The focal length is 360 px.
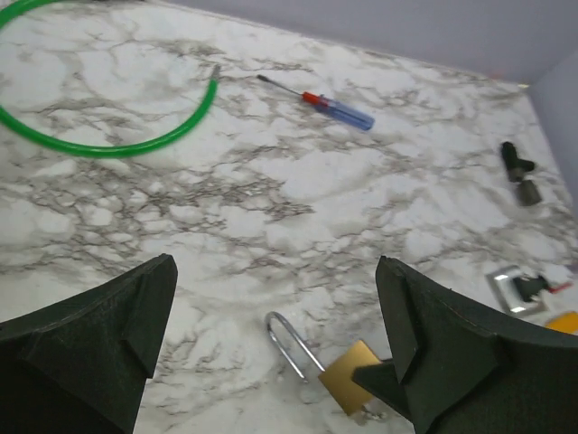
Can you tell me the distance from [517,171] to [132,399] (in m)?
0.706

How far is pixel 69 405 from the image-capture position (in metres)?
0.079

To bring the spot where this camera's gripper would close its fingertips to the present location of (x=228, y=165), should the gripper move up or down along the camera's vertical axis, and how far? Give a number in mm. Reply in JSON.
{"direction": "up", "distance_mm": 91}

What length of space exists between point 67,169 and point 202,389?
0.281 m

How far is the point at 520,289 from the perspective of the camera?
0.297m

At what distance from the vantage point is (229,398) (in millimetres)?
361

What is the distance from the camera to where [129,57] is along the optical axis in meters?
0.474

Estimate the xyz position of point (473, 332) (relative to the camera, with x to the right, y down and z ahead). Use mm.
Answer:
(38, 23, 73)

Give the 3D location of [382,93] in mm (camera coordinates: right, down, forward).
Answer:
(158, -223, 617)

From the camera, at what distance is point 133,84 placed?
1.510 ft

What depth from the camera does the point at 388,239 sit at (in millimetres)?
503

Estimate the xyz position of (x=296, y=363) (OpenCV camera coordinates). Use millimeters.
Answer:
(5, 160, 397)

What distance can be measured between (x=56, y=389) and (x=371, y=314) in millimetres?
414

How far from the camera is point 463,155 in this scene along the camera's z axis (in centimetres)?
62.6

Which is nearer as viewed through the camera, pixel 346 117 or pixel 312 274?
pixel 312 274

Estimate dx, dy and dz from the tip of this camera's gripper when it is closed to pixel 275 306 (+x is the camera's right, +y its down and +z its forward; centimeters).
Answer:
(-1.2, 8.1, 26.4)

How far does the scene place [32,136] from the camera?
386 millimetres

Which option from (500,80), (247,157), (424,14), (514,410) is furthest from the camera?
(500,80)

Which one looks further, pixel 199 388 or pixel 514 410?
pixel 199 388

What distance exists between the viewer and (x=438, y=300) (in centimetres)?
9.4

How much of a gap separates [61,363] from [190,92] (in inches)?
18.37

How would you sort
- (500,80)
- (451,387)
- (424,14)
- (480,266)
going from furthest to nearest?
(500,80) → (424,14) → (480,266) → (451,387)

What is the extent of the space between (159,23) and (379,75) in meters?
0.372

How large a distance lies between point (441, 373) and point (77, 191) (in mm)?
412

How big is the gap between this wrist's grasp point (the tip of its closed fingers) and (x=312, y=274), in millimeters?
300

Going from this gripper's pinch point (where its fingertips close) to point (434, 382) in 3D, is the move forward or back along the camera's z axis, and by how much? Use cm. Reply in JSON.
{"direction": "back", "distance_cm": 5.7}

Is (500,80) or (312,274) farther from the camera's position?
(500,80)
